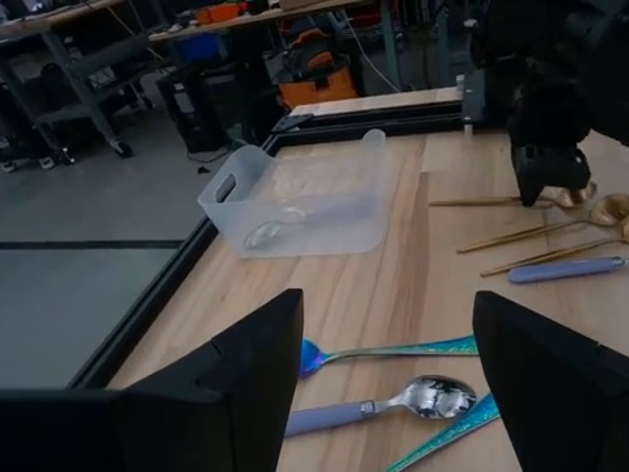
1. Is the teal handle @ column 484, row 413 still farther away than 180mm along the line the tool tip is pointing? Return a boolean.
false
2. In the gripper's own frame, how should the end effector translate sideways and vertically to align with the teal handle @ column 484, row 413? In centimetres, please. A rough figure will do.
Shift 8cm right and 16cm down.
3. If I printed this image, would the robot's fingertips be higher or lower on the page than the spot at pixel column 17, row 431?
The robot's fingertips are higher in the image.
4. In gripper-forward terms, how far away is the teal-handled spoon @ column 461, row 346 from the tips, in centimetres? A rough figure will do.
19cm ahead.
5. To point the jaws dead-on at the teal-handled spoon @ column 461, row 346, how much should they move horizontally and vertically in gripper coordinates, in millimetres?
Go 72mm right and 139mm down.
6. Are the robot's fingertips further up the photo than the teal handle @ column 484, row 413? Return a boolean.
True.
